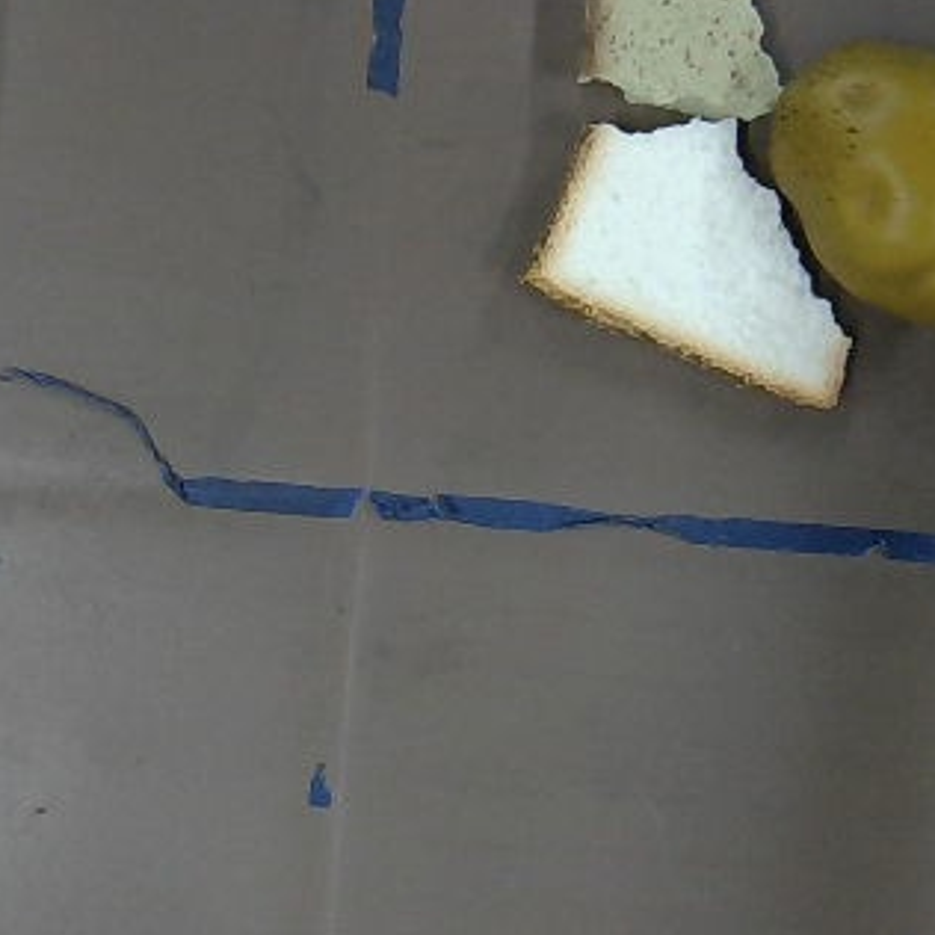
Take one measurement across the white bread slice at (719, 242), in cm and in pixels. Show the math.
True size ≈ 6.1 cm
Edge pixels: (676, 351), (748, 172)
Size in pixels = √((748 − 676)² + (351 − 172)²) = 193 px
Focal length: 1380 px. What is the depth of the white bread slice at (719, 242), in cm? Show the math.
Depth = focal length × true size ÷ size in pixels = 1380 × 6.1 ÷ 193 = 43.6 cm
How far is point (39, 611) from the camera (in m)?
0.45
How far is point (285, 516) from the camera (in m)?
0.45
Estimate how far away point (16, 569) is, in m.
0.45
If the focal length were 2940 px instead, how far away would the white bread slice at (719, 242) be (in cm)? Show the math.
Depth = focal length × true size ÷ size in pixels = 2940 × 6.1 ÷ 193 = 92.9 cm
